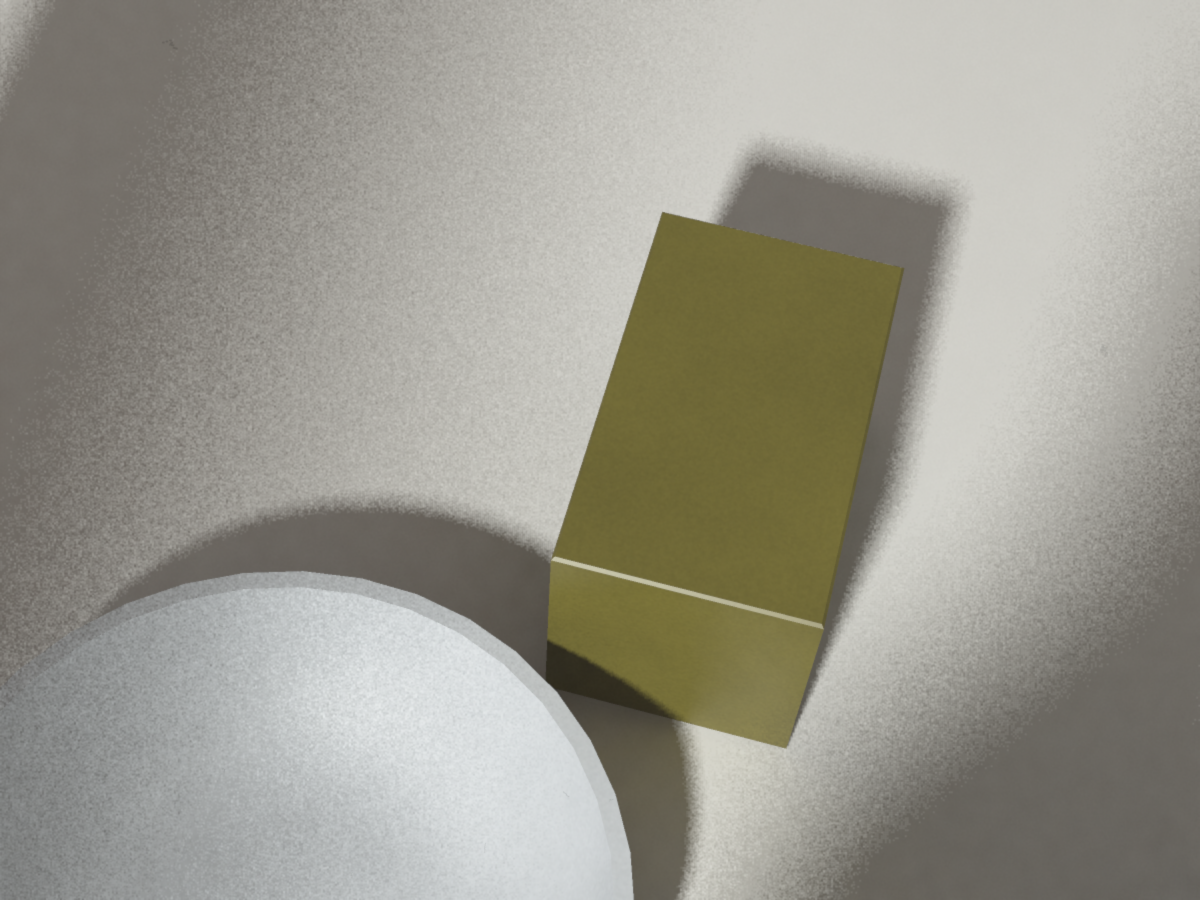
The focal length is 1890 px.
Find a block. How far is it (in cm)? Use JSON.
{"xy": [720, 480], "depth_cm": 30.0}
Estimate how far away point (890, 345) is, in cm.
37.3
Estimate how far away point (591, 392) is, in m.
0.364
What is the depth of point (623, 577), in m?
0.290
